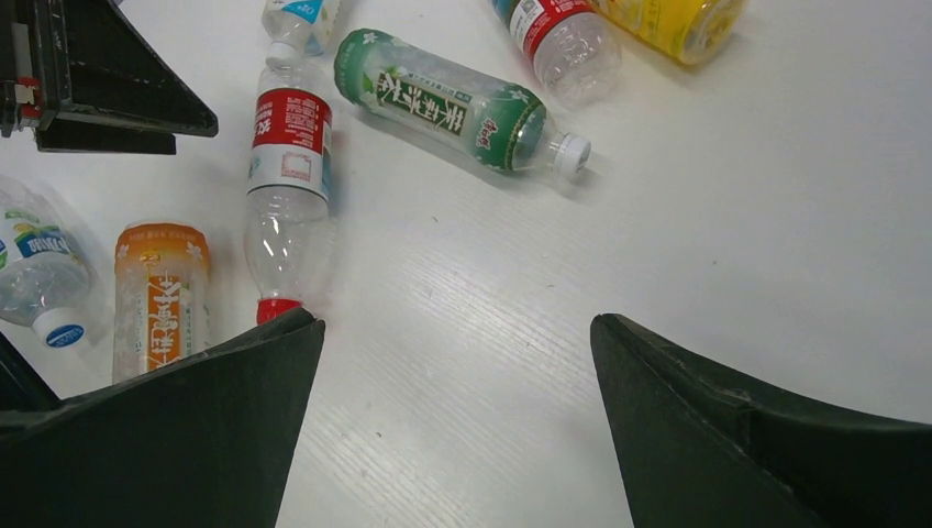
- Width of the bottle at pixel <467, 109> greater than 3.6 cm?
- Yes
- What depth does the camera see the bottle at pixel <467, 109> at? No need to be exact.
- Approx. 34 cm
